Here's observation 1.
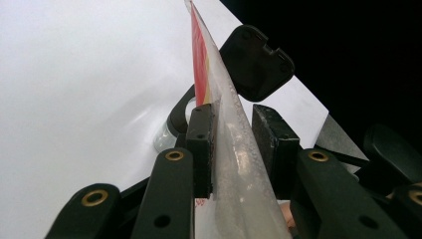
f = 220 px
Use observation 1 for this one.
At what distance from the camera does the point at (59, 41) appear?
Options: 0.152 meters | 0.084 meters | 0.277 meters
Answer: 0.277 meters
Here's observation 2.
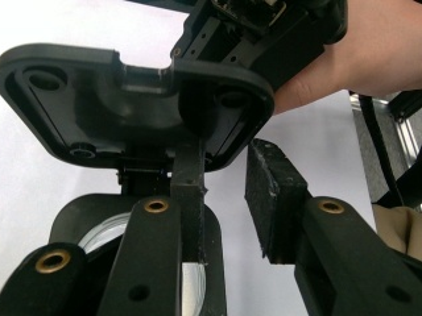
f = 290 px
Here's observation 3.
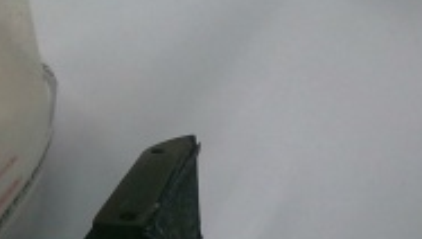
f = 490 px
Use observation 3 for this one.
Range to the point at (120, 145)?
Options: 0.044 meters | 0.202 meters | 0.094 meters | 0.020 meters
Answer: 0.202 meters
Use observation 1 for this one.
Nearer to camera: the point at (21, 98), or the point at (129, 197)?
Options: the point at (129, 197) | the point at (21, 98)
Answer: the point at (129, 197)
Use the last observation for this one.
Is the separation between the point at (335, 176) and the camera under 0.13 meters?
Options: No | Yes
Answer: No
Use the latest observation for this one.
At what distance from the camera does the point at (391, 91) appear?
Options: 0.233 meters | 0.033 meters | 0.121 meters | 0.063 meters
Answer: 0.233 meters
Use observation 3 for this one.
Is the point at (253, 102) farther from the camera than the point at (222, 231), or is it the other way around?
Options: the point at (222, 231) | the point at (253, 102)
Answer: the point at (253, 102)
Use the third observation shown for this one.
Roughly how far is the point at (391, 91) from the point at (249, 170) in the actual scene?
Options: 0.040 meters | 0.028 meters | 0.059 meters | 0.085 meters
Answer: 0.085 meters
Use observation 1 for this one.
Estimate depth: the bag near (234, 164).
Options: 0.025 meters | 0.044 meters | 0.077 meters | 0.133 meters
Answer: 0.077 meters
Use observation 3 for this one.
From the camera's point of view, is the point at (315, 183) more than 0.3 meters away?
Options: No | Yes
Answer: No
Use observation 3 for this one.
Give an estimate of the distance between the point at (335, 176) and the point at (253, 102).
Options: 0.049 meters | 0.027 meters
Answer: 0.049 meters
